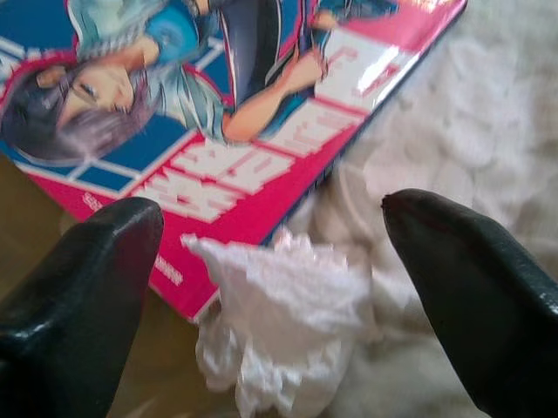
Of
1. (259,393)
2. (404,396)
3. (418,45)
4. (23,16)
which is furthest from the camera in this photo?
(418,45)

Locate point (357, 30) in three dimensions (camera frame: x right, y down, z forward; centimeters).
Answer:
(4.2, -8.8, 17.5)

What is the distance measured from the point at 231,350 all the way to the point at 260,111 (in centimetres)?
9.9

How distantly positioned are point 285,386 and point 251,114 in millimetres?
109

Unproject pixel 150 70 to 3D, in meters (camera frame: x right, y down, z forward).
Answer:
(-0.055, -0.060, 0.155)

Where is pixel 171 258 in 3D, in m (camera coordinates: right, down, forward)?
(-0.039, 0.020, 0.134)

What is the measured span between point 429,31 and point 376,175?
0.289 feet

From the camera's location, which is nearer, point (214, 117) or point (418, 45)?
point (214, 117)

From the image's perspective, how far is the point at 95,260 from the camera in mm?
63

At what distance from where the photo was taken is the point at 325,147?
154 mm

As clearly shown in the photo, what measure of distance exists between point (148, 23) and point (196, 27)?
22 millimetres

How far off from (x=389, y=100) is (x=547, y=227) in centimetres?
9.3

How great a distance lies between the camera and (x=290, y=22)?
0.562 feet

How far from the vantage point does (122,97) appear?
150 millimetres

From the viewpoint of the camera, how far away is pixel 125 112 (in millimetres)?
149

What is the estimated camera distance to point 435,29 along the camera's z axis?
182mm

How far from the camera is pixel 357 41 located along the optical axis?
0.17m

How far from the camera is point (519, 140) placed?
0.17 metres

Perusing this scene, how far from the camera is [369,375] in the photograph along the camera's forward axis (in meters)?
0.13

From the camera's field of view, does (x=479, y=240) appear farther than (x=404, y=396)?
No

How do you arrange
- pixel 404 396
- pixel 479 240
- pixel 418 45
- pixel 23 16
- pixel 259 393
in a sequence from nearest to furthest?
pixel 479 240
pixel 259 393
pixel 404 396
pixel 23 16
pixel 418 45

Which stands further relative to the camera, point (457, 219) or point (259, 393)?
point (259, 393)

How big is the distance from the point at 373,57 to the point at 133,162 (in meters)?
0.12
